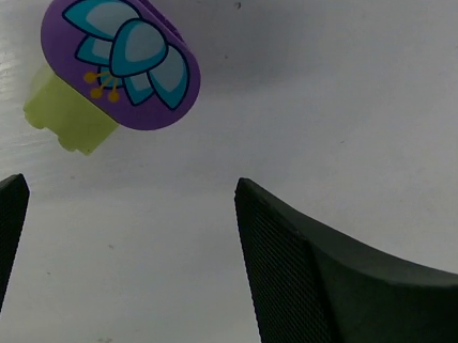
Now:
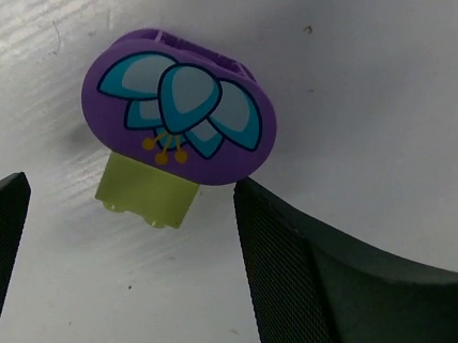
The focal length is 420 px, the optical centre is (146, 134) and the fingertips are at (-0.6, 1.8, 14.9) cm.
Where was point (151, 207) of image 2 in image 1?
[70, 132]
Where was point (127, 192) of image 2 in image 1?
[54, 113]
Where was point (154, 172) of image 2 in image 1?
[85, 103]
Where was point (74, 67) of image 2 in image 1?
out of view
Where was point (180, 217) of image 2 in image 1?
[93, 146]
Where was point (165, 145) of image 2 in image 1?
[104, 83]
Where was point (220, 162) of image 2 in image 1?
[143, 111]
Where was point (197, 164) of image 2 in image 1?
[124, 106]
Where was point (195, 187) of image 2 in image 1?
[114, 125]
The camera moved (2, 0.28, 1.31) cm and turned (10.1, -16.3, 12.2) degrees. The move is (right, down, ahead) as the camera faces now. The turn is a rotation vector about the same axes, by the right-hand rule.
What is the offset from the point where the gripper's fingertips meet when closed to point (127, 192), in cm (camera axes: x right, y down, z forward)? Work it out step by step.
Match in image 1: (54, 113)
Lens distortion: small
Corrected for the turn = (54, 113) rotated by (-10.1, 16.3, -12.2) degrees = (180, 194)
Shift in x = 180 - 127 = 53 px
Pixels from centre = 180 - 146 = 34 px
Depth = (focal length × move right - pixels from centre × move ahead) / shift = (420 × 2 - 34 × 1.31) / 53 = (840 - 44.54) / 53 = 795.46 / 53 = 15.0 cm
Right of the camera = (x - centre x) × depth / focal length = (127 - 146) × 15.0 / 420 = -0.7 cm
Down from the camera = (y - centre y) × depth / focal length = (192 - 134) × 15.0 / 420 = 2.1 cm
From the fingertips = (right, down, depth) - fingertips = (-0.7, 2.1, 15.0) - (-0.6, 1.8, 14.9) = (-0.1, 0.3, 0.1) cm
Would closing now pinch that exact spot? yes
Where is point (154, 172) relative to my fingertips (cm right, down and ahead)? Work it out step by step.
Match in image 1: (85, 103)
Lens distortion: small
Corrected for the turn = (85, 103) rotated by (-10.1, 16.3, -12.2) degrees = (207, 178)
Shift in x = 207 - 154 = 53 px
Pixels from centre = 207 - 146 = 61 px
Depth = (focal length × move right - pixels from centre × move ahead) / shift = (420 × 2 - 61 × 1.31) / 53 = (840 - 79.91) / 53 = 760.09 / 53 = 14.3 cm
Right of the camera = (x - centre x) × depth / focal length = (154 - 146) × 14.3 / 420 = 0.3 cm
Down from the camera = (y - centre y) × depth / focal length = (172 - 134) × 14.3 / 420 = 1.3 cm
From the fingertips = (right, down, depth) - fingertips = (0.3, 1.3, 14.3) - (-0.6, 1.8, 14.9) = (0.9, -0.5, -0.6) cm
Would closing now pinch that exact spot? yes
